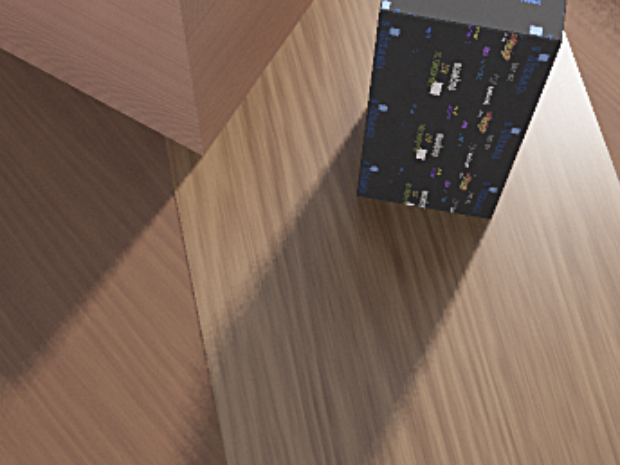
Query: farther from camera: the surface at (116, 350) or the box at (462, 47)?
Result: the surface at (116, 350)
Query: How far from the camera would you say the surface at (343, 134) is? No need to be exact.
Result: 681 mm
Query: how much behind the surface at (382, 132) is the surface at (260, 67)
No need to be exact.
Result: 102 mm
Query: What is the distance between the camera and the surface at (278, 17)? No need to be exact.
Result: 672 mm
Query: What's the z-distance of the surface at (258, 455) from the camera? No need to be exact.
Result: 600 mm
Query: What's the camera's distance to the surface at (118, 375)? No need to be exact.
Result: 619 mm
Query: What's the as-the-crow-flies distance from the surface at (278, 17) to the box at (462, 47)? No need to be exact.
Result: 198 mm
